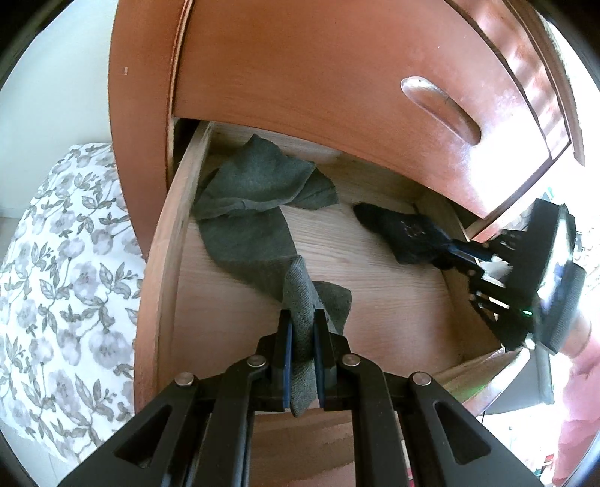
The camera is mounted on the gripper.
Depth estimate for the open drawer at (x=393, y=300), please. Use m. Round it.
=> 0.24 m
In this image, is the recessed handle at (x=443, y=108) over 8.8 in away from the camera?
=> no
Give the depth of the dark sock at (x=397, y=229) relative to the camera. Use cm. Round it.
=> 25 cm
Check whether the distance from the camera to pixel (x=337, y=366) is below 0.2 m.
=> yes
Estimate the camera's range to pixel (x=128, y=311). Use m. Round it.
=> 0.27 m
